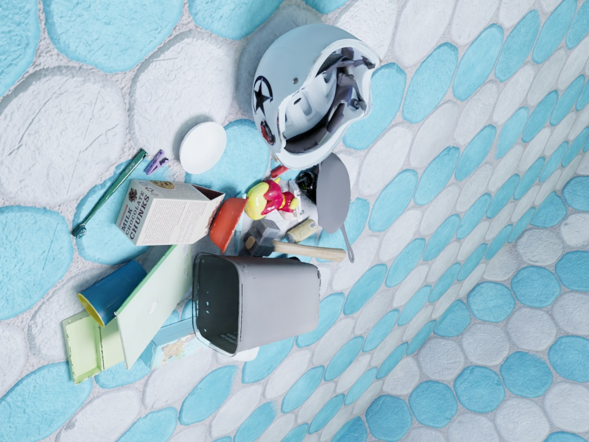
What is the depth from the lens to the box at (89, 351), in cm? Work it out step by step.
Edges: (83, 310), (97, 374)
Physical span across the view: about 13.2 cm
Span in the image = sqrt((97 - 83)^2 + (374 - 310)^2) = 66 px
Focal length: about 560 px
Distance = focal length * physical span / span in the image = 560 * 13.2 / 66 = 112.0 cm
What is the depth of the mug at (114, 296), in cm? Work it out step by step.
Edges: (87, 311), (144, 269)
Physical span across the view: about 13.4 cm
Span in the image = sqrt((144 - 87)^2 + (311 - 269)^2) = 71 px
Distance = focal length * physical span / span in the image = 560 * 13.4 / 71 = 105.7 cm
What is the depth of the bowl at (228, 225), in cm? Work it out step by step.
Edges: (246, 198), (221, 253)
Physical span across the view: about 12.3 cm
Span in the image = sqrt((246 - 221)^2 + (253 - 198)^2) = 60 px
Distance = focal length * physical span / span in the image = 560 * 12.3 / 60 = 114.8 cm
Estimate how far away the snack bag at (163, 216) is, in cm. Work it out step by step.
Edges: (120, 210), (213, 218)
Physical span across the view: about 17.5 cm
Span in the image = sqrt((213 - 120)^2 + (218 - 210)^2) = 93 px
Distance = focal length * physical span / span in the image = 560 * 17.5 / 93 = 105.4 cm
